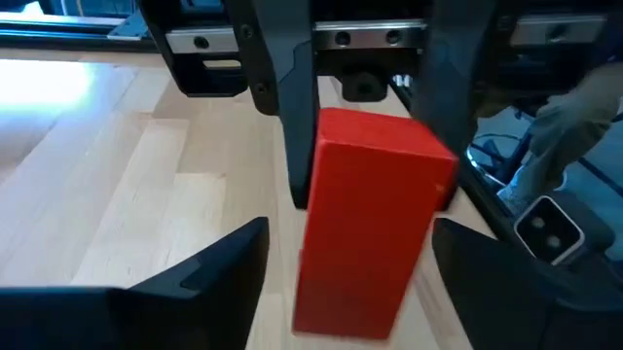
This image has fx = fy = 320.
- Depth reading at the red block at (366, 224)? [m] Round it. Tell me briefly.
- Roughly 0.08 m.
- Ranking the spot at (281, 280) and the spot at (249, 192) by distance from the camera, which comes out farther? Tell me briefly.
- Probably the spot at (249, 192).
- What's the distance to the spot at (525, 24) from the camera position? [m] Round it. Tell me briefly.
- Approximately 0.11 m.
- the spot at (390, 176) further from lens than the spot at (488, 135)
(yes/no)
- no
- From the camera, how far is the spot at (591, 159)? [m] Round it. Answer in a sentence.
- The camera is 1.73 m from the spot at (591, 159).
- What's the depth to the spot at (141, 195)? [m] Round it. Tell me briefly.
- About 0.27 m.
